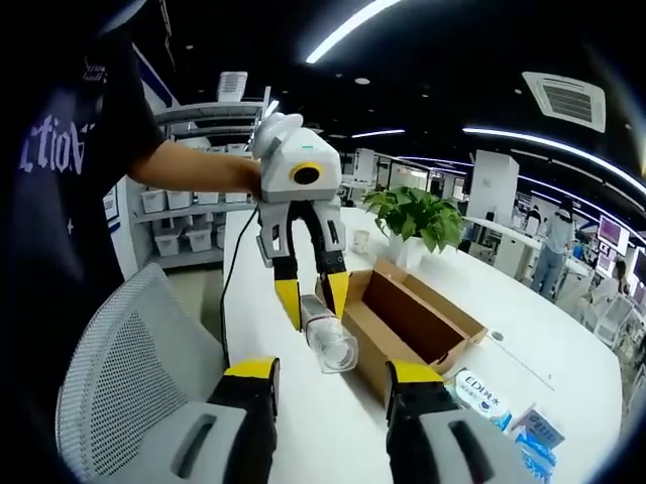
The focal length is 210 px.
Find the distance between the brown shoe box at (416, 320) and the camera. The brown shoe box at (416, 320) sits about 39.8 centimetres away.
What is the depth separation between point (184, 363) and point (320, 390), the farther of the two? Looks like 8.5 centimetres.
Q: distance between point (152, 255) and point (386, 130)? 569.4 centimetres
